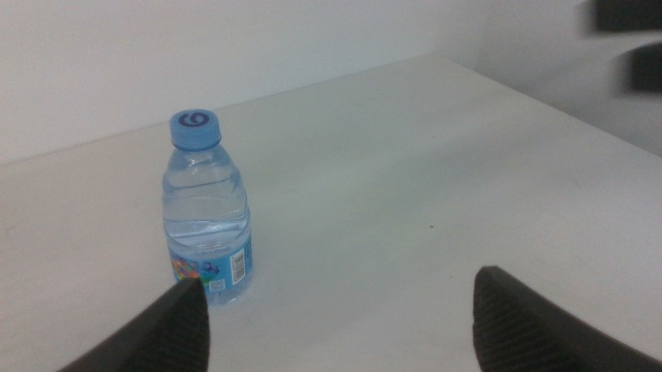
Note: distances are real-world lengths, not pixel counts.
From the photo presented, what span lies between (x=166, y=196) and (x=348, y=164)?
279 mm

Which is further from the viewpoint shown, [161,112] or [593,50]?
[593,50]

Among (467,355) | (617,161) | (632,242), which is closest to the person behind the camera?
(467,355)

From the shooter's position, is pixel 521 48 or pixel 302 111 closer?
pixel 302 111

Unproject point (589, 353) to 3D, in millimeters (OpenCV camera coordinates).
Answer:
(40, 26, 75)

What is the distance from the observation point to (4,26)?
0.460 metres

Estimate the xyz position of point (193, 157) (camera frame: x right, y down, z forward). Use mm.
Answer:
(-95, -21, 312)

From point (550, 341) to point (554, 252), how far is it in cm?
42.6

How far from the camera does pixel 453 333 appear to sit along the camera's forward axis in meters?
0.383

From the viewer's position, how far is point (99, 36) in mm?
518

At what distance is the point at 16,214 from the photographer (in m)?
0.475

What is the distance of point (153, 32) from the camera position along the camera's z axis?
1.808 feet

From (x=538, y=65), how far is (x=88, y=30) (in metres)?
0.730

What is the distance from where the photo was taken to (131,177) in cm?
53.3

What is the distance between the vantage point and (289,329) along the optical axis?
38.0 cm

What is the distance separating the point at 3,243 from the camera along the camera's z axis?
0.442m

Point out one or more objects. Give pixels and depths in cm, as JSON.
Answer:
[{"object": "bottle", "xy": [207, 207], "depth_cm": 32.9}]

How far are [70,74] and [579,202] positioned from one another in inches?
23.16
